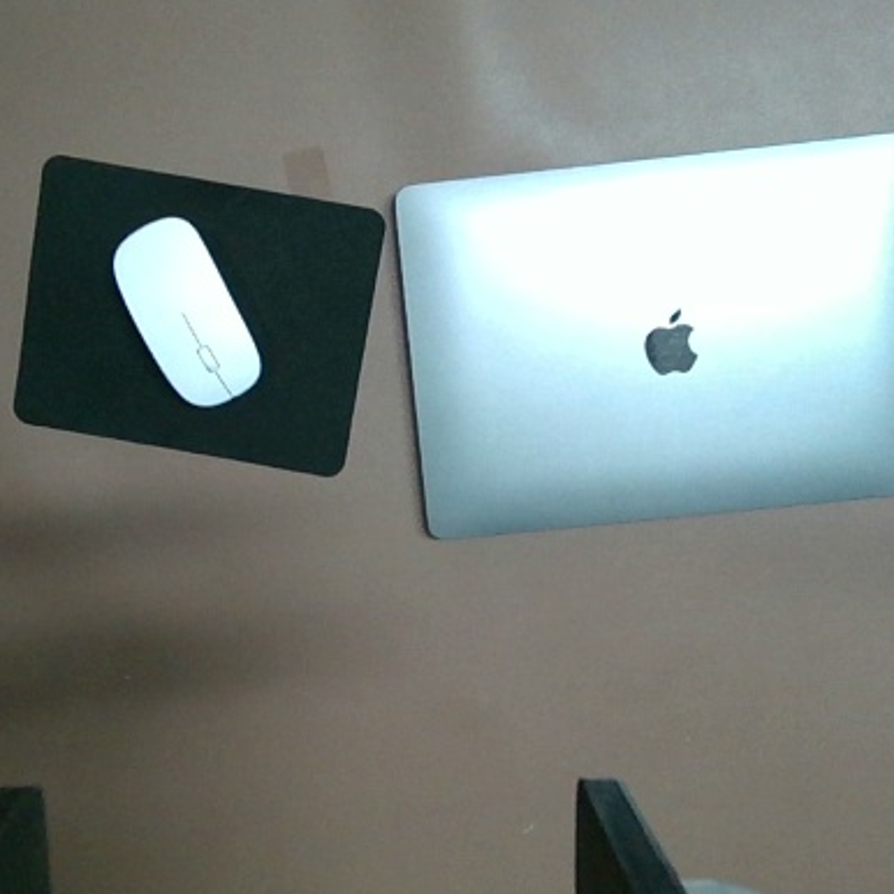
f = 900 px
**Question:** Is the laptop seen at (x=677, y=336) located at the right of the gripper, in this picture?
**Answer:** yes

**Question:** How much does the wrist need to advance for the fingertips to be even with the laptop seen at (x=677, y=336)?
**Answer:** In the gripper's forward direction, the gap from the tips to the laptop seen at (x=677, y=336) measures 37.1 cm.

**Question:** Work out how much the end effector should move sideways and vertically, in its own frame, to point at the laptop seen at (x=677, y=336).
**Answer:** The sideways and vertical offset from the gripper's axis to the laptop seen at (x=677, y=336) is 18.8 cm right and 10.4 cm up.

